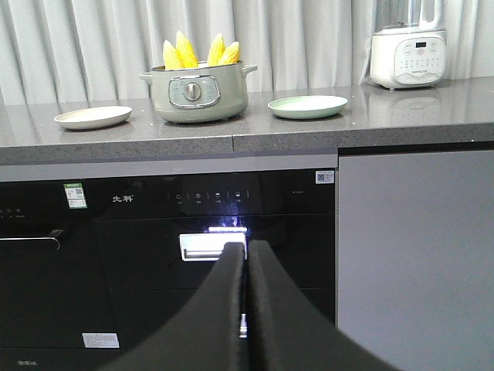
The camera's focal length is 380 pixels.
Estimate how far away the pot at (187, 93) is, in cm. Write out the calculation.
Actual span ≈ 23.8 cm
Endpoints: (151, 97), (246, 87)
Span in pixels = sqrt((246 - 151)^2 + (97 - 87)^2) = 96 px
Distance from the camera = focal length * actual span / span in pixels = 380 * 23.8 / 96 = 94.2 cm
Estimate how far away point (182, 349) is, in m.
0.07
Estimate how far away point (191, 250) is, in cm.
96.3
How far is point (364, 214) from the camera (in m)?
0.87
